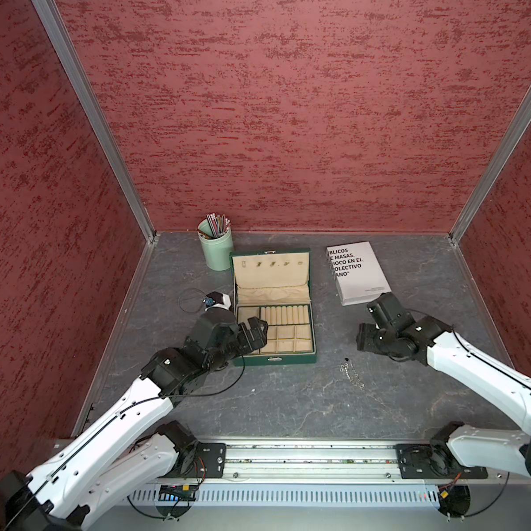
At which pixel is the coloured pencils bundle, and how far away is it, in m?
(218, 225), 1.061 m
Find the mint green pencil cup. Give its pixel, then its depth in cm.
(218, 251), 103.5 cm
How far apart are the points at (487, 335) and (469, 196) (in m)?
0.48
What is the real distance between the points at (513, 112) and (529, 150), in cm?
12.0
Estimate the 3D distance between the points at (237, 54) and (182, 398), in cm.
78.4
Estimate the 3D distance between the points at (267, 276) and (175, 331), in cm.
33.1
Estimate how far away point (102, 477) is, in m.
0.52
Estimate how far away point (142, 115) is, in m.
0.92
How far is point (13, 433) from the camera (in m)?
0.66
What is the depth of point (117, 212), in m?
1.04
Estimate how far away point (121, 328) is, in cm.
101.8
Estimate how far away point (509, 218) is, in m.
0.98
